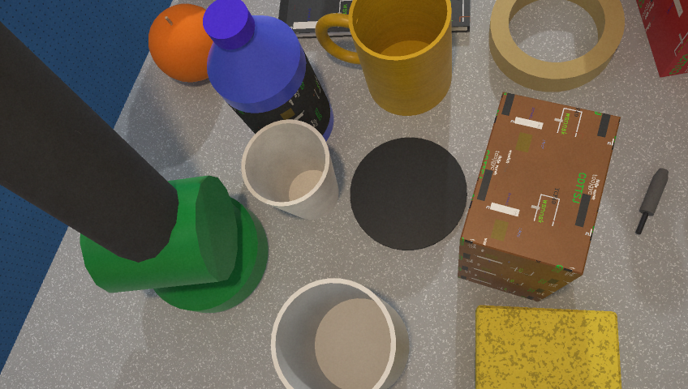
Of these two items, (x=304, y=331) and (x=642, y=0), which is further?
(x=642, y=0)

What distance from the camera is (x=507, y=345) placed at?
0.400 metres

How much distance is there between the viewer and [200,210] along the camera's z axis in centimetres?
37.2

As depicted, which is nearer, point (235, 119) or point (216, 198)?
point (216, 198)

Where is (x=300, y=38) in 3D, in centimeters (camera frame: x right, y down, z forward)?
(-4.1, -14.8, 53.2)

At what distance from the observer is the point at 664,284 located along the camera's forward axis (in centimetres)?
41.7

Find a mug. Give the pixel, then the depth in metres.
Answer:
(397, 37), 0.500 metres

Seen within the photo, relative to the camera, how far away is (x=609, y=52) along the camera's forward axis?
1.471 ft

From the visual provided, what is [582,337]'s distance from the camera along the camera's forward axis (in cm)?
39.3

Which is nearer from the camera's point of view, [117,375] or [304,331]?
[304,331]

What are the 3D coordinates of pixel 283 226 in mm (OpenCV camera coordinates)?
(-52, 28, 485)

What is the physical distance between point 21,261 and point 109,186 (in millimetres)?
637

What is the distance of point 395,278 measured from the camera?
0.455 meters

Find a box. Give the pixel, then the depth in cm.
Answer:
[536, 197], 29.5 cm

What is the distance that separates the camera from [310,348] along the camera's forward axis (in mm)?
433

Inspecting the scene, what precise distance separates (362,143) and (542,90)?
159mm

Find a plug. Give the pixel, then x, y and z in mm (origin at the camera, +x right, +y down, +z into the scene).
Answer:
[652,197], at (234, 2, 426)

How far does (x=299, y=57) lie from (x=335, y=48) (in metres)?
0.095

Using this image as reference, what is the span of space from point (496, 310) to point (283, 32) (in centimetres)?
25.0

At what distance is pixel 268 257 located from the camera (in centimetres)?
48.0
